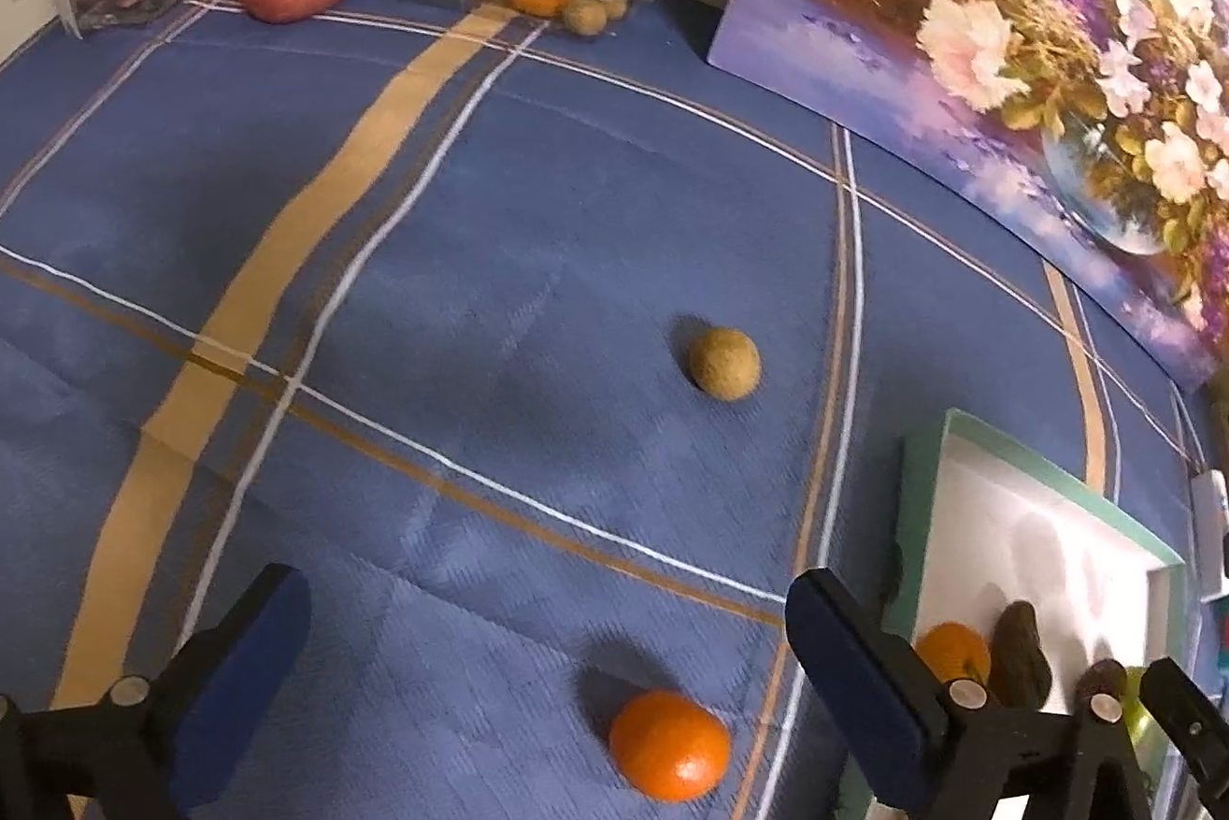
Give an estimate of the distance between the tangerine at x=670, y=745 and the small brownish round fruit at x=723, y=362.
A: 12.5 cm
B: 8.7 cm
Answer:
A
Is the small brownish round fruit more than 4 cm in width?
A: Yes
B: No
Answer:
B
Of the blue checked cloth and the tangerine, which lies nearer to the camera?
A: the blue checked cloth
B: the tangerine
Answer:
B
